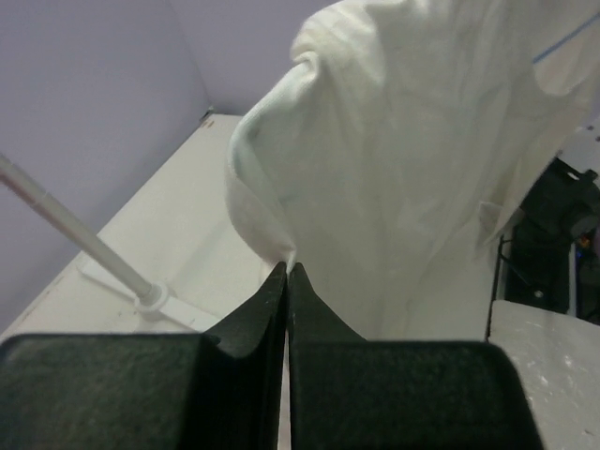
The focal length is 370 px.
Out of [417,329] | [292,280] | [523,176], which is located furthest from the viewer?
[417,329]

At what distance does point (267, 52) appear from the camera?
0.805 meters

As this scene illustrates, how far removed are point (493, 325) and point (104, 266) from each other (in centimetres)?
50.5

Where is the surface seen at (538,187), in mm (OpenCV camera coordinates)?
(266, -46, 415)

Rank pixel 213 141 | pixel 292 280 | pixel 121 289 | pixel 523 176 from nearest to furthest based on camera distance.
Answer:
1. pixel 292 280
2. pixel 523 176
3. pixel 121 289
4. pixel 213 141

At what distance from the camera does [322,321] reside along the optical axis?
0.085 m

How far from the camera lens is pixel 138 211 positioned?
74.2 cm

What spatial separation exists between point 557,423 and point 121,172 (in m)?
0.833

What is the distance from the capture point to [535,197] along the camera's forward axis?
0.418m

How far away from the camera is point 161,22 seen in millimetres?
791

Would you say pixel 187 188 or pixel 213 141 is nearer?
pixel 187 188

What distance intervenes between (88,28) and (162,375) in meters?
0.819

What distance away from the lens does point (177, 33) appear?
83.7cm

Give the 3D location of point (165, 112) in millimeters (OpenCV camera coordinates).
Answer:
(-329, -269, 851)

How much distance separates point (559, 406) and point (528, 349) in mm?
64

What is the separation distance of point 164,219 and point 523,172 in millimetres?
605

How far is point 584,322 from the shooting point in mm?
436

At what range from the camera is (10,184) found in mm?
358

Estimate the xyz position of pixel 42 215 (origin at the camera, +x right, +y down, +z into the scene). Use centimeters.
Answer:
(-28.6, -1.4, 39.3)

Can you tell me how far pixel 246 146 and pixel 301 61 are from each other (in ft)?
0.106

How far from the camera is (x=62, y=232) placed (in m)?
0.415

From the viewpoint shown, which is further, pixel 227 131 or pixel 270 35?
pixel 227 131

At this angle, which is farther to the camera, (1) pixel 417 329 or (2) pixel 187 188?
(2) pixel 187 188
